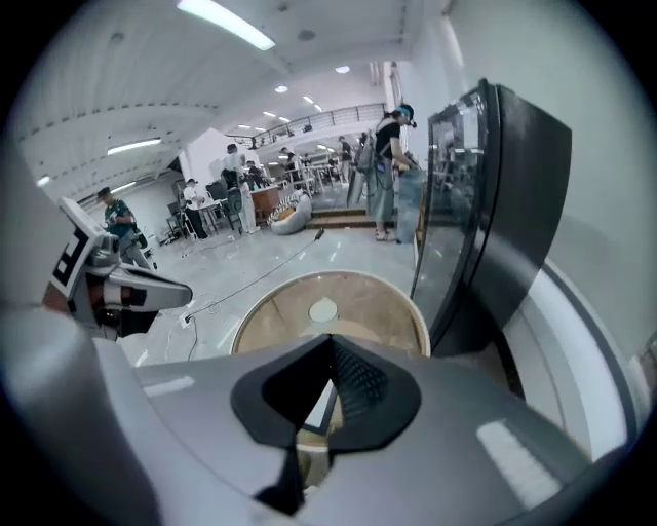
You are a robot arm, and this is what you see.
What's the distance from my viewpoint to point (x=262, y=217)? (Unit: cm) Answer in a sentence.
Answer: Looking through the camera, point (x=262, y=217) is about 311.5 centimeters away.
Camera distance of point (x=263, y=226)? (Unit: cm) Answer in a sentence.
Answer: Relative to the camera, point (x=263, y=226) sits at a depth of 306.7 centimeters.
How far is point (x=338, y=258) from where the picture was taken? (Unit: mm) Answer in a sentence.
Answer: Relative to the camera, point (x=338, y=258) sits at a depth of 1620 millimeters.
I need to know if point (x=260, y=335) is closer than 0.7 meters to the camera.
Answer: yes
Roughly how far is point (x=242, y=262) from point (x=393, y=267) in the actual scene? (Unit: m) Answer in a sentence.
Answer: The distance of point (x=242, y=262) from point (x=393, y=267) is about 1.808 meters.
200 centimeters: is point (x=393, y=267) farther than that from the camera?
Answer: no
